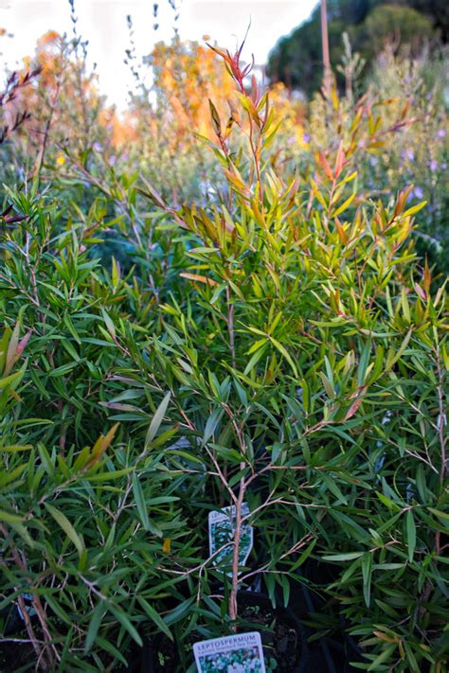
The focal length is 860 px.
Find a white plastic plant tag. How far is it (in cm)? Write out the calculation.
Position in the image: (227, 536)
Endpoints: (228, 574), (229, 507)
Span in the image = √((229 - 228)² + (574 - 507)²) = 67 px
Physical span ≈ 10.0 cm
Distance from the camera = focal length · physical span / span in the image = 860 · 10.0 / 67 = 128.4 cm
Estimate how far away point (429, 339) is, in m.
1.184
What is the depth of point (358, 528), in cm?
117.1
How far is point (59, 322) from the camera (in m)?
1.227
